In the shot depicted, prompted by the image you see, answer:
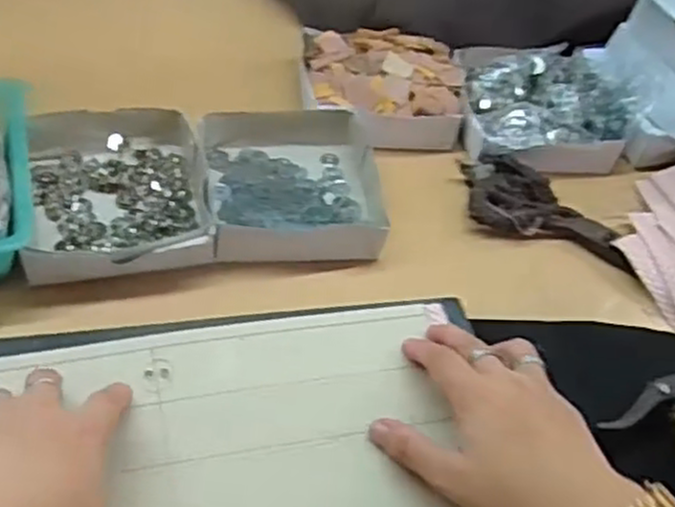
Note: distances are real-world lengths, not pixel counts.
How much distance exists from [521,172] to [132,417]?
0.377 meters

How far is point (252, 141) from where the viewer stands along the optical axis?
25.35 inches

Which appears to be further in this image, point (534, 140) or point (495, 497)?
point (534, 140)

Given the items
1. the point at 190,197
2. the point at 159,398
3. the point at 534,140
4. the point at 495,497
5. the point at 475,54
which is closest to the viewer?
the point at 495,497

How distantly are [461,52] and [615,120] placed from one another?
15.2 centimetres

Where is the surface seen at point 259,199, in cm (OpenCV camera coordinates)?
(-6.2, -4.3, 60.6)

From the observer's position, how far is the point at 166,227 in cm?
57.2

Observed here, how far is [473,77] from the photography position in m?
0.688

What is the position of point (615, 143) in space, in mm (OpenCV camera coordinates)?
(240, -95, 673)

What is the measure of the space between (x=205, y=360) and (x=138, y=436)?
65mm

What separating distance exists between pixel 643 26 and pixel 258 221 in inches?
15.42

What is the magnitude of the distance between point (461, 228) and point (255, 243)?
170mm

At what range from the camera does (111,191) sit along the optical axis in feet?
1.915

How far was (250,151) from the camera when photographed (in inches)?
25.22

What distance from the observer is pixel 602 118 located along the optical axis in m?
0.690

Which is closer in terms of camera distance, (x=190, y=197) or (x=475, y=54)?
(x=190, y=197)

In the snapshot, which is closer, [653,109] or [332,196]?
[332,196]

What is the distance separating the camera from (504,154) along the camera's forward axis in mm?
647

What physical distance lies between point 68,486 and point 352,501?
0.164m

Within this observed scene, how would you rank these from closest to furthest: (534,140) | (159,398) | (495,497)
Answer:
1. (495,497)
2. (159,398)
3. (534,140)

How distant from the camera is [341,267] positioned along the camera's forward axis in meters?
0.589

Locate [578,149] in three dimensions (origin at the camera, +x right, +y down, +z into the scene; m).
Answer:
(0.210, -0.090, 0.678)

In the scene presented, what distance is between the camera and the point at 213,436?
44.4 cm
